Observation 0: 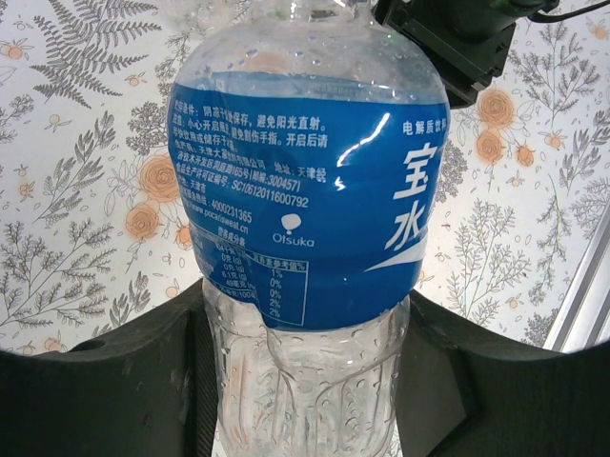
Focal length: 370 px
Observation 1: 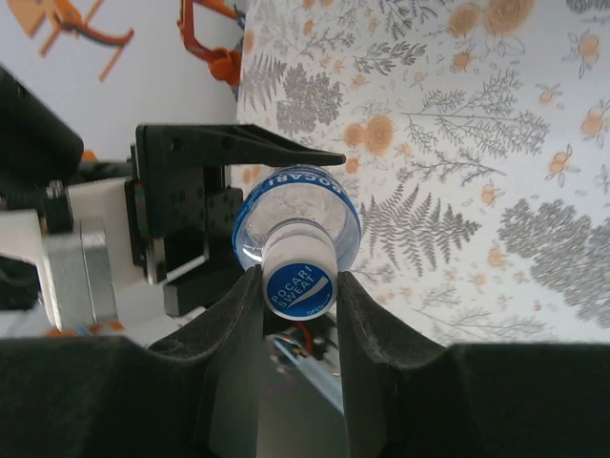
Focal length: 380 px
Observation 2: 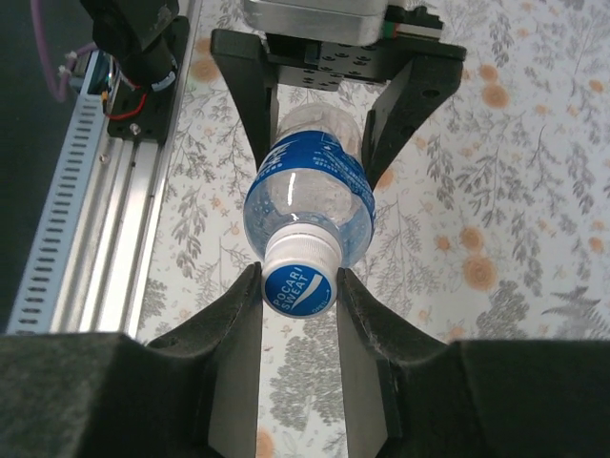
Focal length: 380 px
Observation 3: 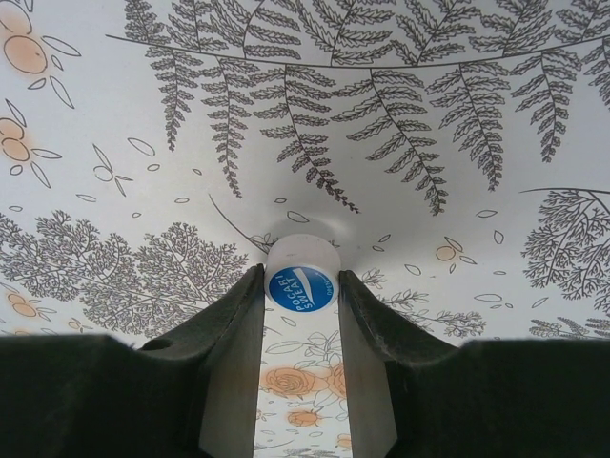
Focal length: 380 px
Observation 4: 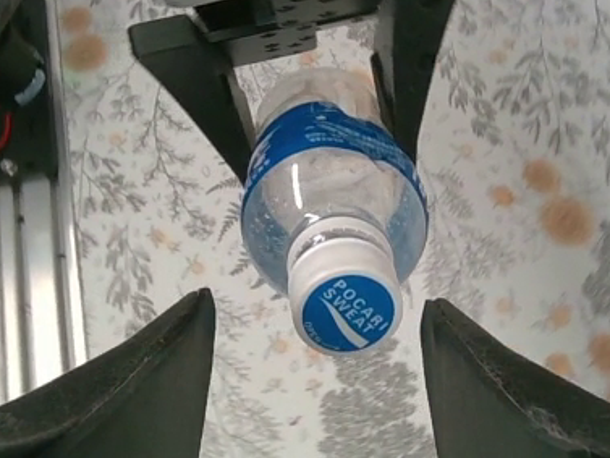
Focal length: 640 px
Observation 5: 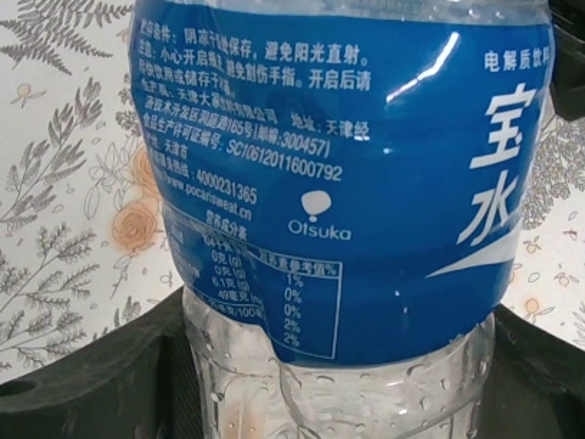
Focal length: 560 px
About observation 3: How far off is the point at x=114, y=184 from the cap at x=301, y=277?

About 0.078 m, straight-line.

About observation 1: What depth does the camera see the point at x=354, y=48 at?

Roughly 0.470 m from the viewpoint.

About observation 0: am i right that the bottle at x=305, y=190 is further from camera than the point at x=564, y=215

No.

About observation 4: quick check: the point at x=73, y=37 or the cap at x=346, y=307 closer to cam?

The nearer one is the cap at x=346, y=307.

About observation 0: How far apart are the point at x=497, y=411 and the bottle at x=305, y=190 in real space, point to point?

0.045 m or so.

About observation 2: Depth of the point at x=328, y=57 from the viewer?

Looks like 0.178 m.

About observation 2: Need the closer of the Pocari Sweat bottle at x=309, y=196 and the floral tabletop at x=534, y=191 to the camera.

The Pocari Sweat bottle is closest.

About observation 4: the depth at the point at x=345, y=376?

Its depth is about 0.457 m.

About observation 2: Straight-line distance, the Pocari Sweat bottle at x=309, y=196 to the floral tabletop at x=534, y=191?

The distance is about 0.440 m.

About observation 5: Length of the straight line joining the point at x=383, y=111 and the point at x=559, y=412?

Best guess: 0.041 m.

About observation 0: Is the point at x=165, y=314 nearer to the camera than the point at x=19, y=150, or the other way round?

That would be the point at x=165, y=314.

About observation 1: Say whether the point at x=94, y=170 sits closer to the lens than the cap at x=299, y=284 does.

No.

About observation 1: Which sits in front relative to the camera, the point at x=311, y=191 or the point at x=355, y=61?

The point at x=311, y=191 is closer.

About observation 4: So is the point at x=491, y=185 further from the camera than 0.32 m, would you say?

Yes.

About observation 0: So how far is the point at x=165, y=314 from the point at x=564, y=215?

About 0.405 m apart.

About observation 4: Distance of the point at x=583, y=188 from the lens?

The depth is 0.505 m.

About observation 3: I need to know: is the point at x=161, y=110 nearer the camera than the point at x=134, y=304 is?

Yes.

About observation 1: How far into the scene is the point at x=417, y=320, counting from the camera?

Estimated at 0.421 m.

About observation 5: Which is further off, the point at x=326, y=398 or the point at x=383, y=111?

The point at x=326, y=398 is more distant.

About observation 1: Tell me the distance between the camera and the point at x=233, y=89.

Its depth is about 0.772 m.

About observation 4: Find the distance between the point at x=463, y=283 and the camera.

0.479 m.

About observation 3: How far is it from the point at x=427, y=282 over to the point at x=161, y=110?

It comes to 0.119 m.

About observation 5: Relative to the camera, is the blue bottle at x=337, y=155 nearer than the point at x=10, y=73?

Yes.

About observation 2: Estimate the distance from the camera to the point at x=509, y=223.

About 0.466 m.

